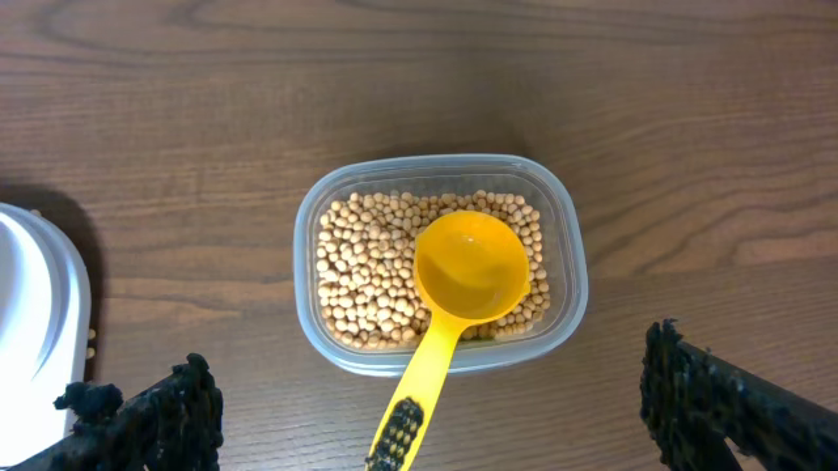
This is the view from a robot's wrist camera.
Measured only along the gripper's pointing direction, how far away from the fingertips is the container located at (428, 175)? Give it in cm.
17.5 centimeters
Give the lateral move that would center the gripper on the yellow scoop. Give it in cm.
right: 3.1 centimeters
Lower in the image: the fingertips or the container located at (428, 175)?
the fingertips
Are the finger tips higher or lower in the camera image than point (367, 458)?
higher
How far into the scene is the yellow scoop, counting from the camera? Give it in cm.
24.9 centimeters
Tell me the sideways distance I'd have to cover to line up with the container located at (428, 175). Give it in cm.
right: 0.7 centimeters
